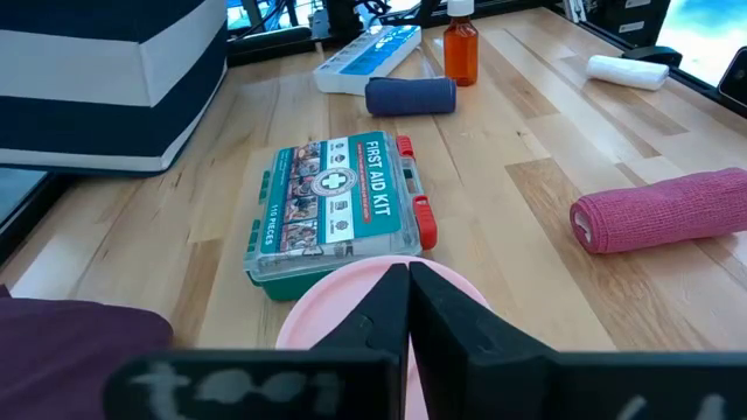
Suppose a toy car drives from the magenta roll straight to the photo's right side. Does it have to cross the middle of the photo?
no

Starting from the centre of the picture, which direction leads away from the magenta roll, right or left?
left

